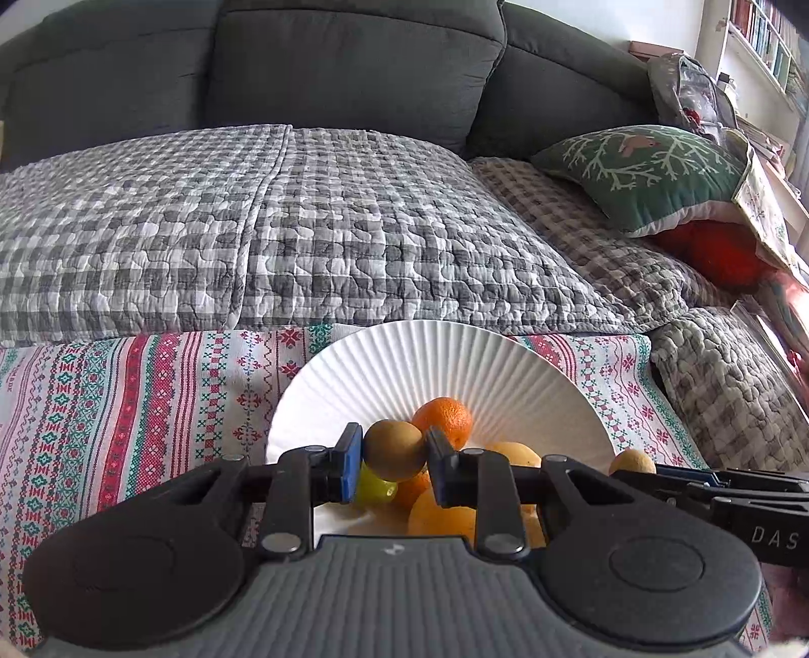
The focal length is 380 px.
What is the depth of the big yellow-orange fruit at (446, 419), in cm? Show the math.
True size ≈ 3.3 cm
Opposite edges: (422, 407), (471, 432)
Size in the image = √((471 - 422)² + (432 - 407)²) = 55 px
Depth = focal length × true size / size in the image = 380 × 3.3 / 55 = 22.8 cm
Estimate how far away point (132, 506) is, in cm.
6.2
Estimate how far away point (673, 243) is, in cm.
43.3
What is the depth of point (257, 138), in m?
0.530
